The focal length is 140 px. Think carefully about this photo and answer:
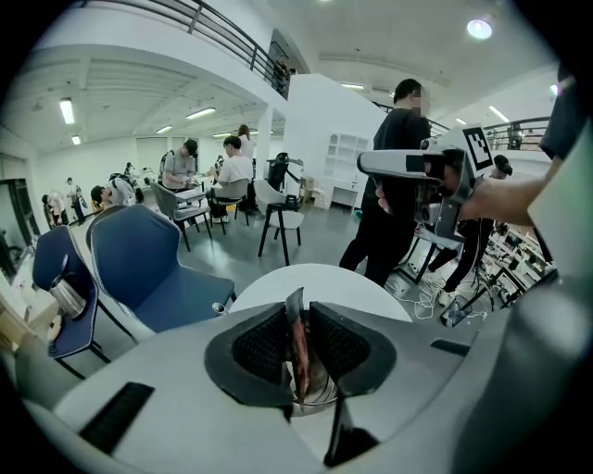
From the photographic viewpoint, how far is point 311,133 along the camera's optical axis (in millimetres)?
3439

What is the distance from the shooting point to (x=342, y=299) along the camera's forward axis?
0.403m

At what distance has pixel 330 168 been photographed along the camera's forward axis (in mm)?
3623

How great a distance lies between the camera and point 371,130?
2.910m

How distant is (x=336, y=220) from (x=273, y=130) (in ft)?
17.605

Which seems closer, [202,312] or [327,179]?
[202,312]

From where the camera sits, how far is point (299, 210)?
3239 millimetres

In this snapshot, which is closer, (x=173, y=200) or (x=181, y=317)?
(x=181, y=317)

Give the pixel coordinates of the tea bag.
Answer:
(295, 344)

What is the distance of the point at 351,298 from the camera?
40.6 centimetres

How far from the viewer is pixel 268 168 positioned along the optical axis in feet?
11.028

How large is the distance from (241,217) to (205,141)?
297.36 inches

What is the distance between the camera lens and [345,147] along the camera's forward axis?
327.6cm

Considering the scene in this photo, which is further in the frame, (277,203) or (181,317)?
(277,203)

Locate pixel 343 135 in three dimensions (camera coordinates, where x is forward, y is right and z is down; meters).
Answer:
(3.169, 1.221, -2.643)

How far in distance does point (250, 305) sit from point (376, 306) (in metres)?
0.380

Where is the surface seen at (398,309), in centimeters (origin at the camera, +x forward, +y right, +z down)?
(36.6, 33.1, 24.5)

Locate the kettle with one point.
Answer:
(321, 400)

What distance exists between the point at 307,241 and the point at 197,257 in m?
1.511
